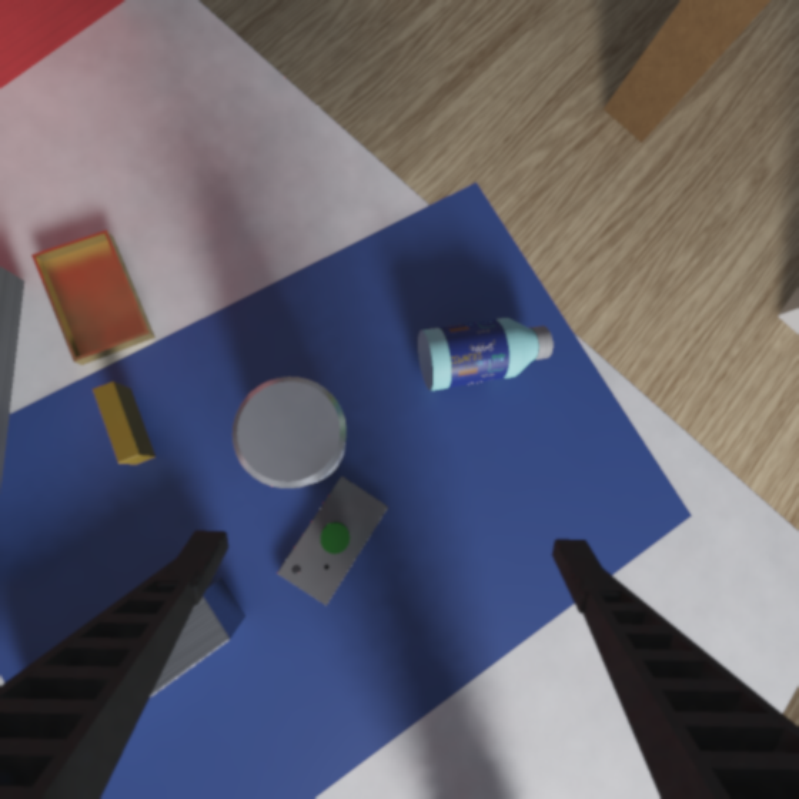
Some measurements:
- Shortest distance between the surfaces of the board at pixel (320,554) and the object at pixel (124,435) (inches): 5.6
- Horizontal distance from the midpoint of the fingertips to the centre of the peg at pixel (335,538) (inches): 1.5
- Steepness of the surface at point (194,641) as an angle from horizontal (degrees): 0
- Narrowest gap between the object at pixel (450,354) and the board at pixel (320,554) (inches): 4.2
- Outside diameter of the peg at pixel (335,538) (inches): 1.0
